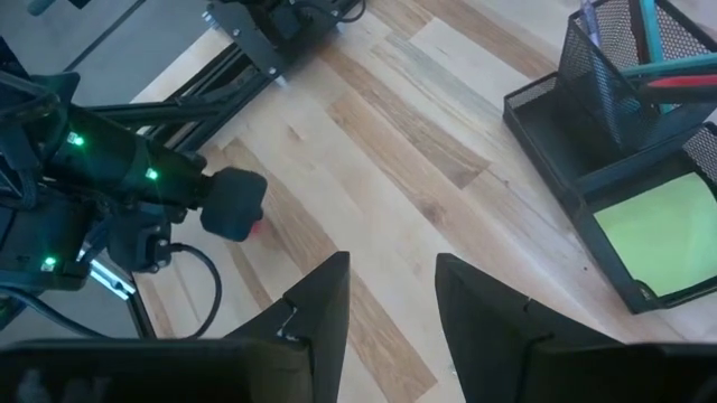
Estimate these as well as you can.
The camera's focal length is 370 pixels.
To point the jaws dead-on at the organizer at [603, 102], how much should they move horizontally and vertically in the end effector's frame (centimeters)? It's 18.0 centimeters to the right and 3.0 centimeters up in the gripper's frame.
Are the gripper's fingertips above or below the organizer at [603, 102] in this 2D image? The gripper's fingertips appear below the organizer at [603, 102] in the 2D image.
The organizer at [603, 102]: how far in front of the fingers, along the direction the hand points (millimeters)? 197 millimeters more.
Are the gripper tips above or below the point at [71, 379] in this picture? The gripper tips appear above the point at [71, 379] in the picture.
